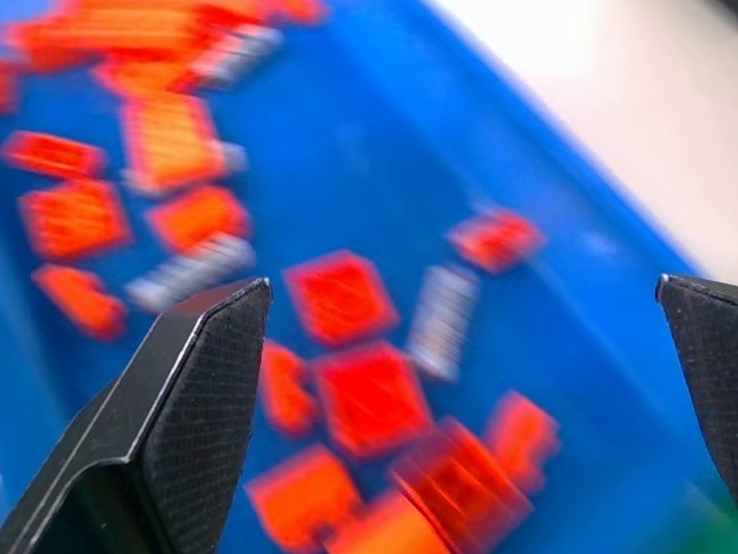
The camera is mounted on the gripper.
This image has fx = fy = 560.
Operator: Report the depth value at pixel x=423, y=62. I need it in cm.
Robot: 26.9 cm
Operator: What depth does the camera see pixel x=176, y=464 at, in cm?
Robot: 6.5 cm
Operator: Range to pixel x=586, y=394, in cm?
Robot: 19.6 cm
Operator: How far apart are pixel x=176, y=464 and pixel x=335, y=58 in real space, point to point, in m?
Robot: 0.256 m
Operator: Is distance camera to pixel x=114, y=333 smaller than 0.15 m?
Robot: no
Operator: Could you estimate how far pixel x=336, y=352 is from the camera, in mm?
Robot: 201 mm
